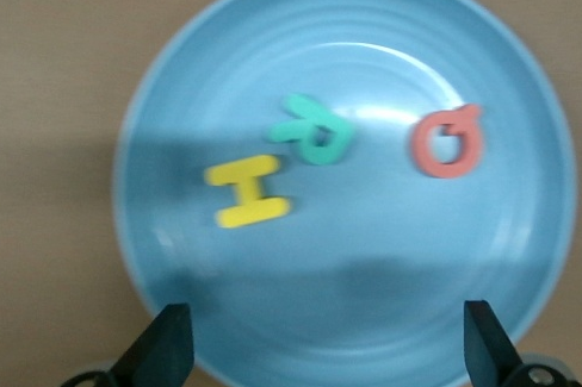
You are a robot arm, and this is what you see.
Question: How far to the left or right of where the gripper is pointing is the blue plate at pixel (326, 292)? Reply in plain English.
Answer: About 0.004 metres to the left.

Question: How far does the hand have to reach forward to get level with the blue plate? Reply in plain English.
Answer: 0.054 metres from the fingertips.

